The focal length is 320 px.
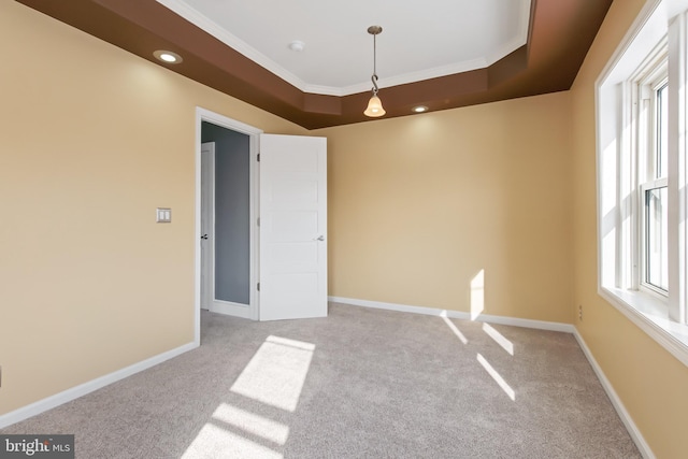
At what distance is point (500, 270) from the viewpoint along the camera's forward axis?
3621mm

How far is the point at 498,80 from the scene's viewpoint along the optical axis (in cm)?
316

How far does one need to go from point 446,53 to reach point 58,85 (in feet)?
10.2

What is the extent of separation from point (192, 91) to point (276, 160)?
112cm

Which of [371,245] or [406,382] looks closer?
[406,382]

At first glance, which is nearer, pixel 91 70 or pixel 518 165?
pixel 91 70

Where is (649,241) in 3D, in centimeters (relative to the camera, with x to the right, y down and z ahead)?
(195, 8, 206)

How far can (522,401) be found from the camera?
206cm

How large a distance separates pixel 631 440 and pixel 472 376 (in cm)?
90

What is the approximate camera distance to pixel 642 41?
1.71m

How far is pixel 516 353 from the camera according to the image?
2.81m

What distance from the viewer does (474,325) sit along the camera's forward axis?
359 centimetres

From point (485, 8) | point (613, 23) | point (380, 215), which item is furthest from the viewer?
point (380, 215)

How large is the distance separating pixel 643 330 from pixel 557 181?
2153 mm

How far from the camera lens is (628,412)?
1.78m

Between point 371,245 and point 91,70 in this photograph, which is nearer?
point 91,70

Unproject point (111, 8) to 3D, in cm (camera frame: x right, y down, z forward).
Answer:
(-143, -137, 199)

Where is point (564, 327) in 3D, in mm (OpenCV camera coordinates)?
(2277, 1008, 3330)

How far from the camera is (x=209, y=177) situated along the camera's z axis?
424 centimetres

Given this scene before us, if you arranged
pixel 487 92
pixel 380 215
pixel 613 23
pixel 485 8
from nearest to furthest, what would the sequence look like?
1. pixel 613 23
2. pixel 485 8
3. pixel 487 92
4. pixel 380 215

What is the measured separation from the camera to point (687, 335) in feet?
4.27

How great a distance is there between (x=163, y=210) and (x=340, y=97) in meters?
2.44

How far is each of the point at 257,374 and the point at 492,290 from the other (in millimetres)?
2668
